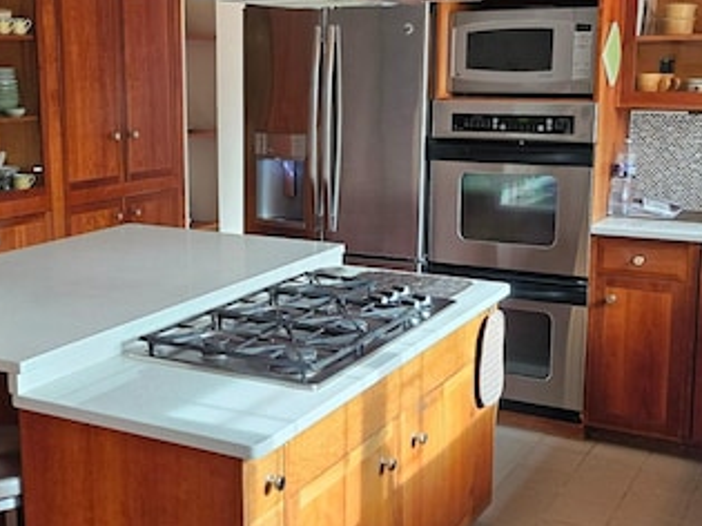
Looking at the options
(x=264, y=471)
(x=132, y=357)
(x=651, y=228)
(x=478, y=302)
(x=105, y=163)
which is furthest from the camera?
(x=105, y=163)

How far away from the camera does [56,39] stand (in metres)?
4.21

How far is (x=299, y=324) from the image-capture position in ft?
7.99

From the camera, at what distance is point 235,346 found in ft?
7.32

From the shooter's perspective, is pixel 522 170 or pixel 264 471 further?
pixel 522 170

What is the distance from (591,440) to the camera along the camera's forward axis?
3.98 meters

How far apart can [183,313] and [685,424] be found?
2219 mm

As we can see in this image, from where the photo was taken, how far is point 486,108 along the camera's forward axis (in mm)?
3901

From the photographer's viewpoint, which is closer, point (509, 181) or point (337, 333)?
point (337, 333)

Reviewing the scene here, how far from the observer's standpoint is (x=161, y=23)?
4.82 metres

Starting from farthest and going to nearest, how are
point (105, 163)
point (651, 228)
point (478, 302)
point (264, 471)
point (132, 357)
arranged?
point (105, 163) > point (651, 228) > point (478, 302) > point (132, 357) > point (264, 471)

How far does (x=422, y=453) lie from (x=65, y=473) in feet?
3.25

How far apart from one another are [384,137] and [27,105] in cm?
158

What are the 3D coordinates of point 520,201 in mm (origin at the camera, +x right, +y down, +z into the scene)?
(675, -248, 3928)

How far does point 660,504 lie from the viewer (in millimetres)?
3425

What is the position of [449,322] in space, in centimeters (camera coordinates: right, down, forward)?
(26, 16, 260)

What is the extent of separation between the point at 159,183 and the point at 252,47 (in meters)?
1.07

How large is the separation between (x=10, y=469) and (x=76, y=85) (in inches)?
102

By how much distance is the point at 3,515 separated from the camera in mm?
2650

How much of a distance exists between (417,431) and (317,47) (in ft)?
6.69

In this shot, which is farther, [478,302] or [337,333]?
[478,302]

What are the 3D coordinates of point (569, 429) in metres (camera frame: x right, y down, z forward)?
(0.88, 0.67, 4.02)

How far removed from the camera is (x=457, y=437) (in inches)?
112
